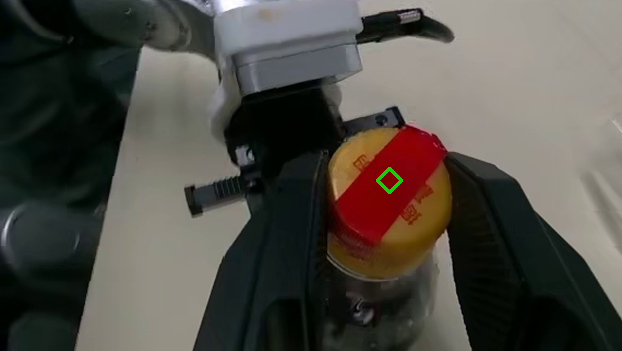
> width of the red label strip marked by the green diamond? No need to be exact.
approximately 1 cm
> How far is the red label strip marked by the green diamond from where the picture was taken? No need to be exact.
approximately 8 cm
